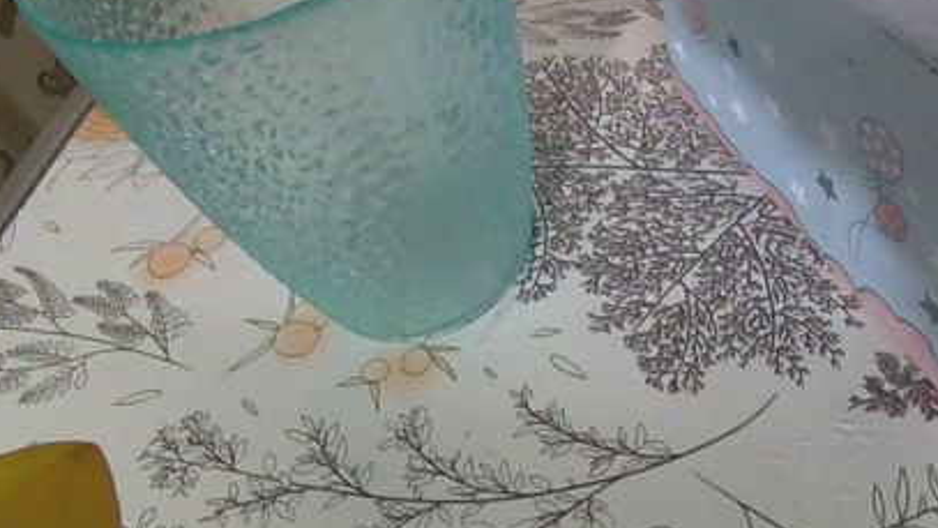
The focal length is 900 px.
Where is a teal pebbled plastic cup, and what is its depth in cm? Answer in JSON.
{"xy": [293, 47], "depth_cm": 12.4}
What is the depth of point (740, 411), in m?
0.172
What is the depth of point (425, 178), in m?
0.158
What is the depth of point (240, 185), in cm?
14.7
